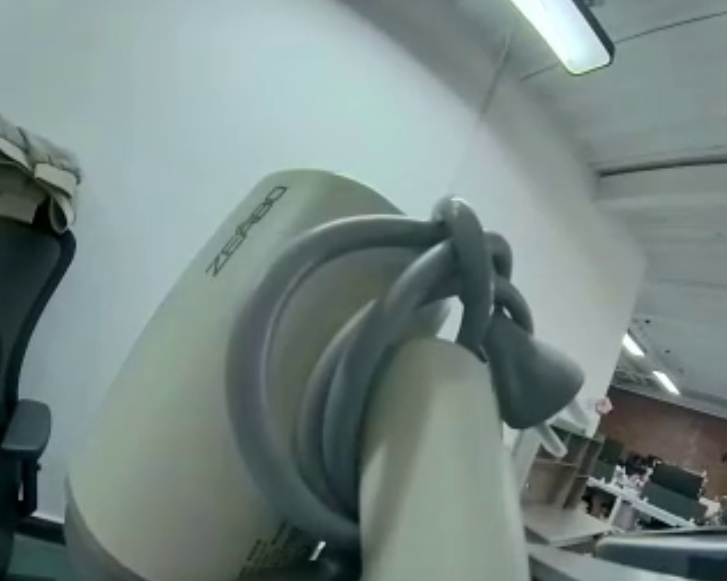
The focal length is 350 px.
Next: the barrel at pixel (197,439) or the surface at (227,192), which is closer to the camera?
The barrel at pixel (197,439)
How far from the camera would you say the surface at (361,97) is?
1.25 m
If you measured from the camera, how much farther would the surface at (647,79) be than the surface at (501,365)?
1.09 m
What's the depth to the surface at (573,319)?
1.80 m
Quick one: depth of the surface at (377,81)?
1.28 m
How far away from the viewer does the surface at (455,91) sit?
1.42 m
